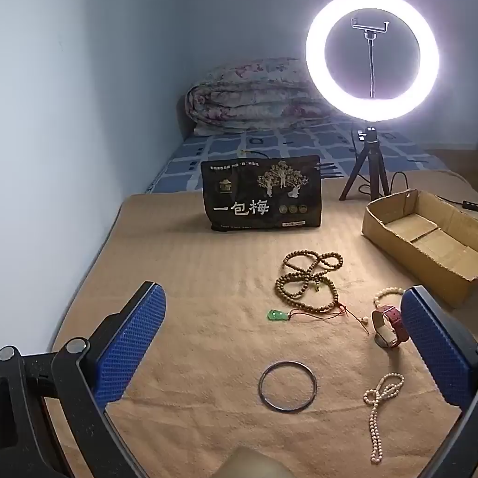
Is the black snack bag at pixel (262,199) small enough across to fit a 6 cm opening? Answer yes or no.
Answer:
No
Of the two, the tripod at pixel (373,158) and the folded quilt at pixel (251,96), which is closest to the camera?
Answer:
That would be the tripod.
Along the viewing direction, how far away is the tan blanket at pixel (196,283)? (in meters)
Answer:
Depth: 0.452 m.
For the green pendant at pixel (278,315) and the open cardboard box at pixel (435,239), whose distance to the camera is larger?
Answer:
That would be the open cardboard box.
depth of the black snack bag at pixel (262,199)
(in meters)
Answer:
Estimated at 0.566 m.
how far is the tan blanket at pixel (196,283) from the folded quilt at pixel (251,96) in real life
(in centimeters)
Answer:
They're about 97.9 cm apart.
